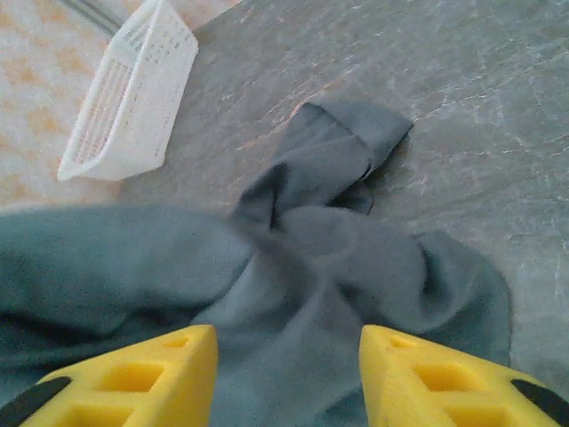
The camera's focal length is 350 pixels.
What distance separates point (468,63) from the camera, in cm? 29.2 centimetres.
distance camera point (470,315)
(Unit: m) 0.206 metres.
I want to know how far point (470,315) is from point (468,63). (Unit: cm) 21.0 centimetres.
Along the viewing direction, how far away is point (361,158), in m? 0.290 metres.
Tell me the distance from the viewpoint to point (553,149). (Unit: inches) 9.1 inches.
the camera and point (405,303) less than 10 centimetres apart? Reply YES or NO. NO.
